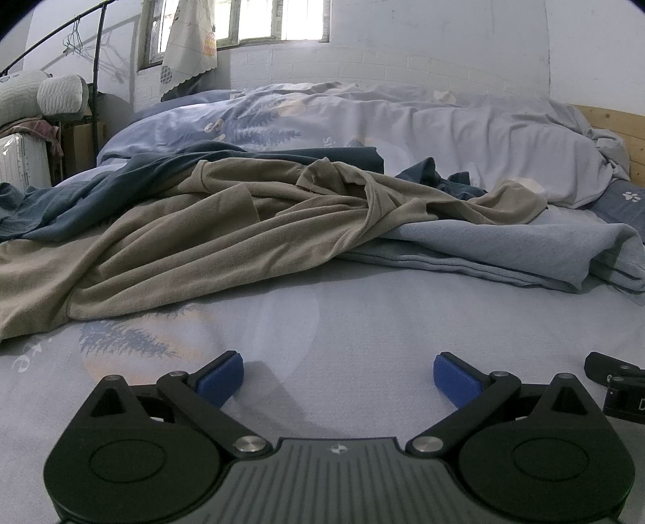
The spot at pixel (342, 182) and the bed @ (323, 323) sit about 13.8 cm from each other.
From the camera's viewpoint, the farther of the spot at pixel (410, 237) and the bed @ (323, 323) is the spot at pixel (410, 237).
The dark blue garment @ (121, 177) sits 21.5 cm from the camera.
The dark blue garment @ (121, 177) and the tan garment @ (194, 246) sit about 12.2 cm from each other.
